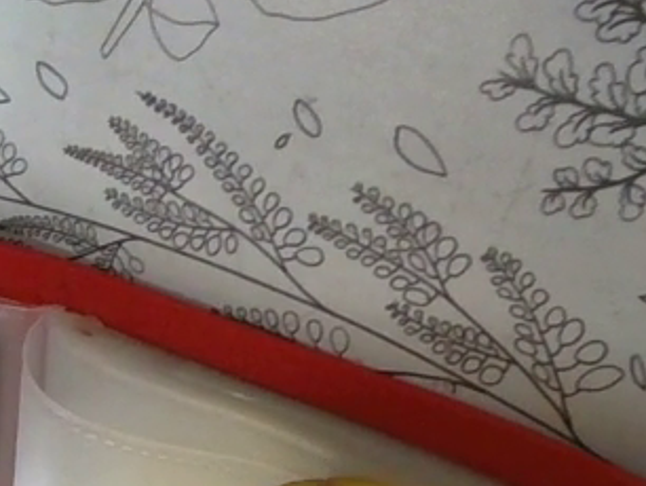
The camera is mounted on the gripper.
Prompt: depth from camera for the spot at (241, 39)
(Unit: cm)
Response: 9.2 centimetres or so.

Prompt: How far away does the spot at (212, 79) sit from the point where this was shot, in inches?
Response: I'd say 3.7 inches.

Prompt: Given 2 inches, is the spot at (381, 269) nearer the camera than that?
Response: no

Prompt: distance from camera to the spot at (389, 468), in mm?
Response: About 94 millimetres from the camera.

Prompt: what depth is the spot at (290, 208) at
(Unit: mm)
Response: Close to 95 millimetres.

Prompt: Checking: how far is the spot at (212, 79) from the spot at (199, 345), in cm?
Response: They're about 3.3 centimetres apart.

